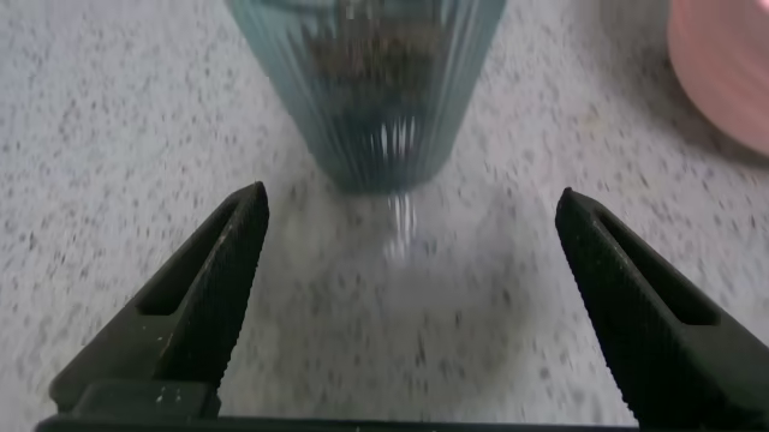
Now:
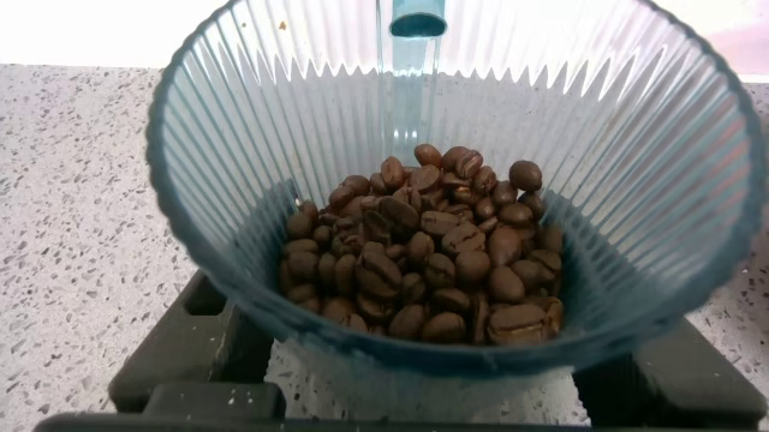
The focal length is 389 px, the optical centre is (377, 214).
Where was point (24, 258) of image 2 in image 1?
[79, 112]
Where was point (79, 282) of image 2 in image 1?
[129, 124]
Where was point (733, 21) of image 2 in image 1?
out of view
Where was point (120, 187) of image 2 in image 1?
[138, 51]
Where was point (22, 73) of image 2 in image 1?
out of view
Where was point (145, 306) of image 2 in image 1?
[186, 134]
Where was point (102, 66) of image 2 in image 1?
out of view
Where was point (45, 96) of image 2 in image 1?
out of view
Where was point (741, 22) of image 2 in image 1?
out of view
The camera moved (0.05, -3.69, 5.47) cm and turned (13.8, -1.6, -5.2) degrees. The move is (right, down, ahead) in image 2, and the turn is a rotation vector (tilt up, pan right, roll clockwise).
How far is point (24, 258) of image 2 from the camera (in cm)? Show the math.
Same point in image 1: (79, 112)
Lens distortion: small
With the camera's turn undone = (79, 112) rotated by (-13.8, 1.6, 5.2) degrees = (113, 185)
Disparity in x = 113 - 24 = 89 px
Pixels from centre = 113 - 377 = -264 px
Depth = (focal length * move right - pixels from centre * move ahead) / disparity = (389 * 0.05 - (-264) * 5.47) / 89 = (19.45 - (-1444.08)) / 89 = 1463.53 / 89 = 16.4 cm
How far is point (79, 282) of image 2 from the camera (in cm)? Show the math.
Same point in image 1: (129, 124)
Lens distortion: small
With the camera's turn undone = (129, 124) rotated by (-13.8, 1.6, 5.2) degrees = (156, 199)
Disparity in y = 199 - 282 = -83 px
Pixels from centre = 199 - 214 = -15 px
Depth = (focal length * move down - pixels from centre * move ahead) / disparity = (389 * (-3.69) - (-15) * 5.47) / (-83) = (-1435.41 - (-82.05)) / (-83) = -1353.36 / (-83) = 16.3 cm
